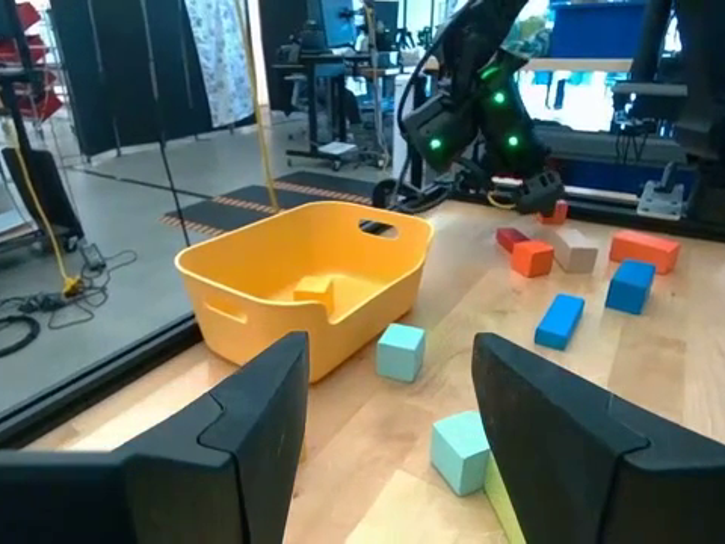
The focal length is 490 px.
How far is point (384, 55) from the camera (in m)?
4.43
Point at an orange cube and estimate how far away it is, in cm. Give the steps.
Position in the image: (530, 251)
Opposite edges: (511, 259), (553, 259)
Size in pixels = 553 - 511 = 42 px
Real size: about 4.3 cm
Distance = focal length * real size / size in pixels = 490 * 4.3 / 42 = 50.2 cm
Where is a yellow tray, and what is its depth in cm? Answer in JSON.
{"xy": [296, 272], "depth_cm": 50.1}
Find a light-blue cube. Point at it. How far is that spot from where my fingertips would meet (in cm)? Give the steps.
Where the fingertips would meet: pixel (390, 363), depth: about 11.0 cm
Light-blue cube: pixel (399, 354), depth: about 35.9 cm
Ahead = object depth - fingertip depth = 35.9 - 11.0 = 24.9 cm
Right of the fingertips: about 2.9 cm
Down from the fingertips: about 3.7 cm
Distance = sqrt(ahead^2 + right^2 + down^2) = sqrt(24.9^2 + 2.9^2 + 3.7^2) = 25.3 cm
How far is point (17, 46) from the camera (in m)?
2.43
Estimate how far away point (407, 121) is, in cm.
56.1
